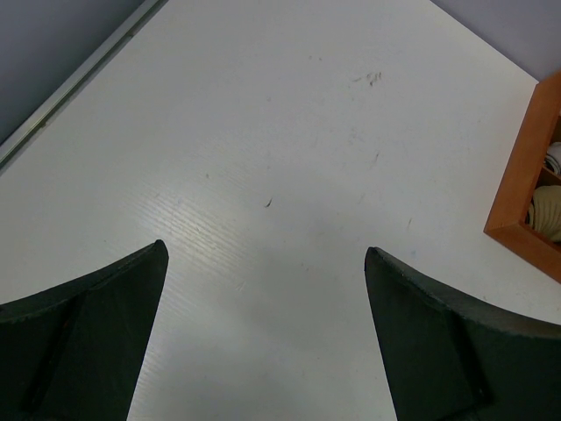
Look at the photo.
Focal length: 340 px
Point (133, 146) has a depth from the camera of 341 millimetres.
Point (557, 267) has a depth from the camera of 401 millimetres.
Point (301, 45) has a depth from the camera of 411 millimetres.
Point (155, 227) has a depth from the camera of 330 millimetres.
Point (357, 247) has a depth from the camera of 374 millimetres.
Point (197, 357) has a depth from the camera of 314 millimetres.
